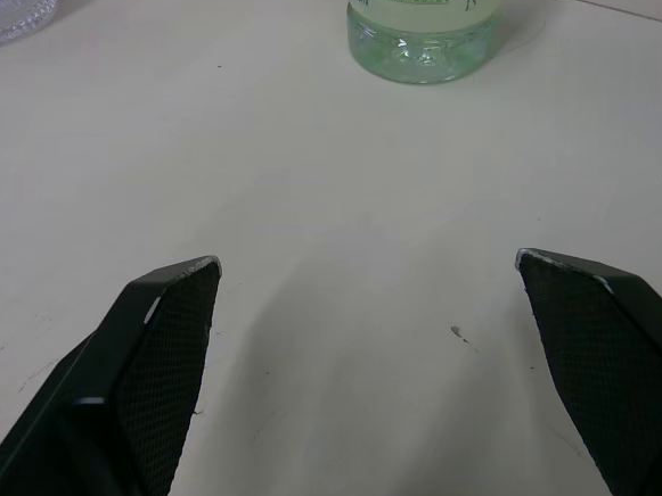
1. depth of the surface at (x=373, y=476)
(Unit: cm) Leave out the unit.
10.4
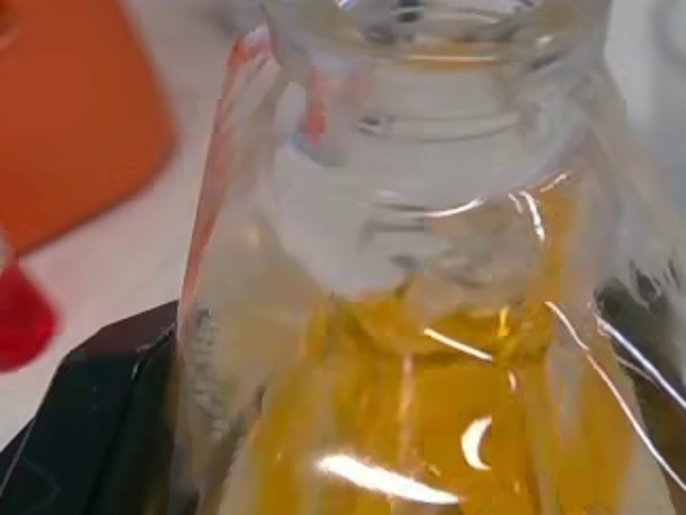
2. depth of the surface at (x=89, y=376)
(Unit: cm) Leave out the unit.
7.2
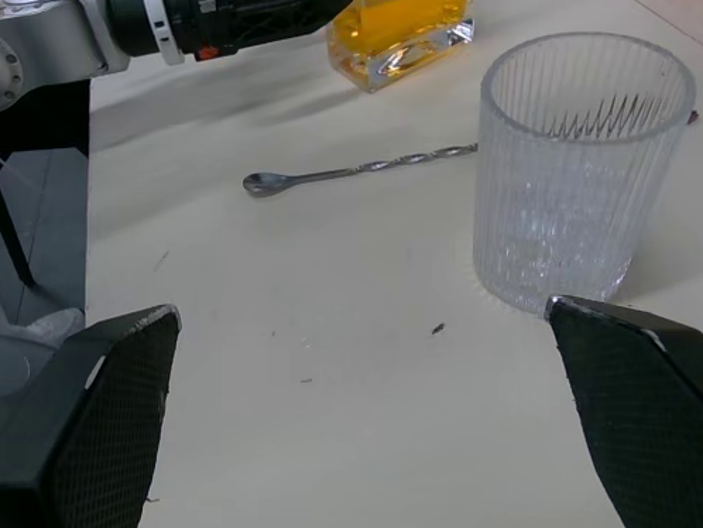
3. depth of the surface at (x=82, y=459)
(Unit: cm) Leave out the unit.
6.1
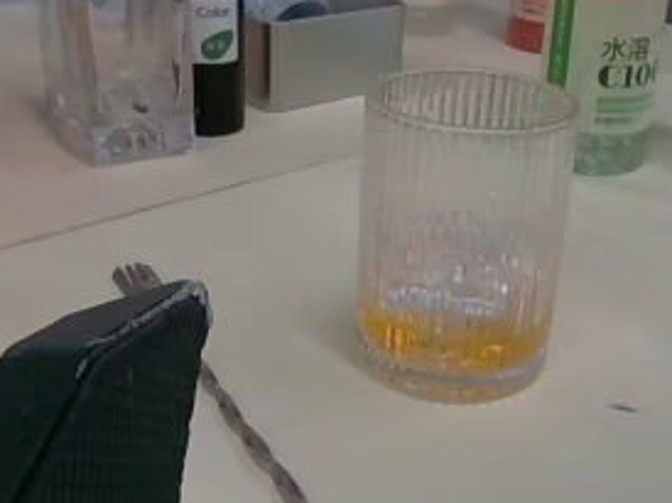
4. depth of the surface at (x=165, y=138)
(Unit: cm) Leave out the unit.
49.6
